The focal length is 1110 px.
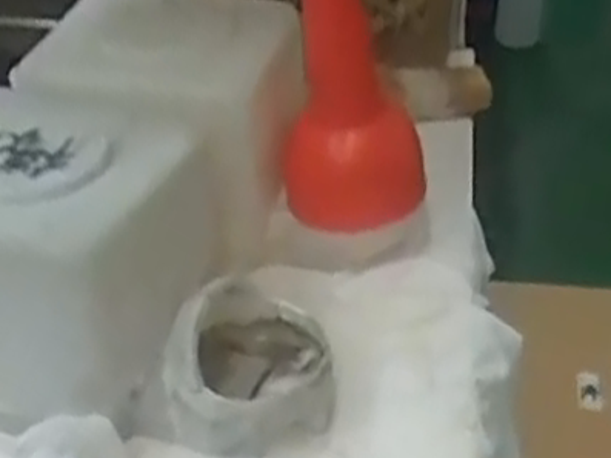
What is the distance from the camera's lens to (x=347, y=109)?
0.525 metres

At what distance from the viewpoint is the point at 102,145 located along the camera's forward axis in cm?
46.2

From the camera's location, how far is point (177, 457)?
0.472m

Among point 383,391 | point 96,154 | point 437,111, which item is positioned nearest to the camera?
point 96,154

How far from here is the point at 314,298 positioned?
1.801ft

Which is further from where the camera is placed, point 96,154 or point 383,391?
point 383,391

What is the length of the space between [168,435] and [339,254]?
0.134 metres

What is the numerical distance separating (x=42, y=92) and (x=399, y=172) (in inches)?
6.65

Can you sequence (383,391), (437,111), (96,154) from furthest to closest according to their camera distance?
1. (437,111)
2. (383,391)
3. (96,154)

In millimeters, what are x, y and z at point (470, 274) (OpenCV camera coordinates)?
(82, 23, 555)

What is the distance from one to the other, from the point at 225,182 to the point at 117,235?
0.290ft

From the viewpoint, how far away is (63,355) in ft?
1.457

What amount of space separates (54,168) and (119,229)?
0.116 feet

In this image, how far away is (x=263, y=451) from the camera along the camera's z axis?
0.466 meters

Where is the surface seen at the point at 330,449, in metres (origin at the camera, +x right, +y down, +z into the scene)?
(0.011, 0.096, 0.481)

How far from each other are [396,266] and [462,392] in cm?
8.2

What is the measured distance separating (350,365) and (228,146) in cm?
11.7

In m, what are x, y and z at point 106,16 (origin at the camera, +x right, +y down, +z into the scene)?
(-0.097, -0.104, 0.550)

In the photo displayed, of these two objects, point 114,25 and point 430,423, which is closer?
point 430,423

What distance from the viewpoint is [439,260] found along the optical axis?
1.830 feet

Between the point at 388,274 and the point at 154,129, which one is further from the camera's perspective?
the point at 388,274

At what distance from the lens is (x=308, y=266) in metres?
0.567

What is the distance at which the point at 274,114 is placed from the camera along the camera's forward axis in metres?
0.538
